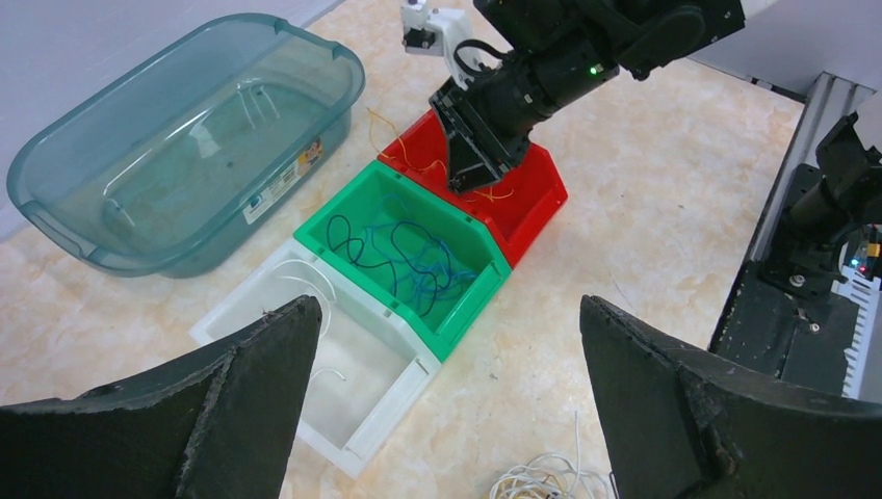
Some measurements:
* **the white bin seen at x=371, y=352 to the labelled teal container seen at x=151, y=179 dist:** 364 millimeters
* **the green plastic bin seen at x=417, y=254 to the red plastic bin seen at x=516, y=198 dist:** 140 millimeters
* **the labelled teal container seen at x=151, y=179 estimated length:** 369 millimeters
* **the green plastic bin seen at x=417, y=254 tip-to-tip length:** 182 millimeters
